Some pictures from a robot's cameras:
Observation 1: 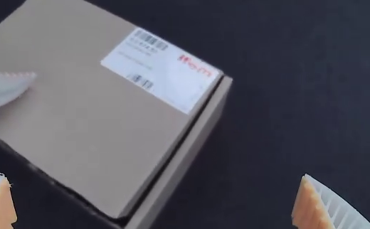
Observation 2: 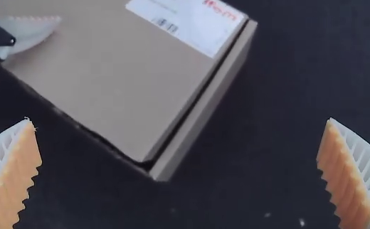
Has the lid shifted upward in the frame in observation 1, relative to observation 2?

No.

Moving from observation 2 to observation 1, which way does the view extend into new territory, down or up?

Up.

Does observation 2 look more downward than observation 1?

Yes.

